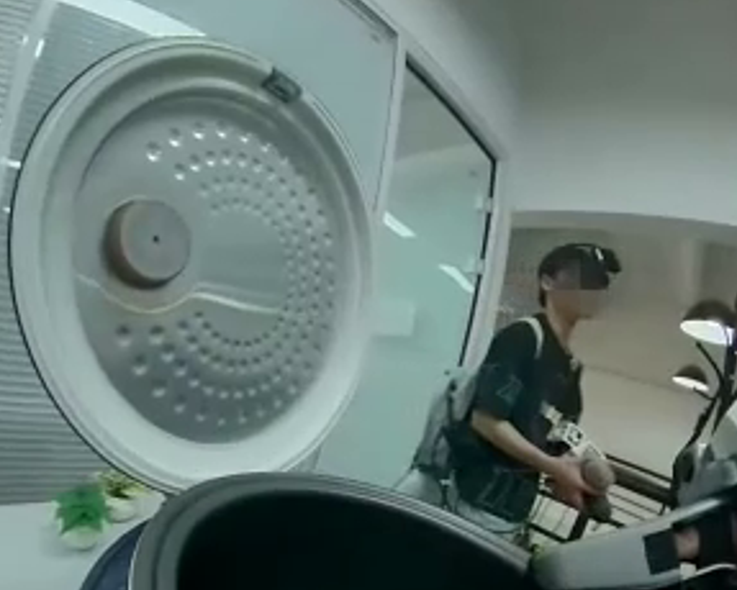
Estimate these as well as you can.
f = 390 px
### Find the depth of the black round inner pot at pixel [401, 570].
7.7 inches

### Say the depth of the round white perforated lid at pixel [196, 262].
8.0 inches

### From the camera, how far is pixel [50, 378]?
4.7 inches

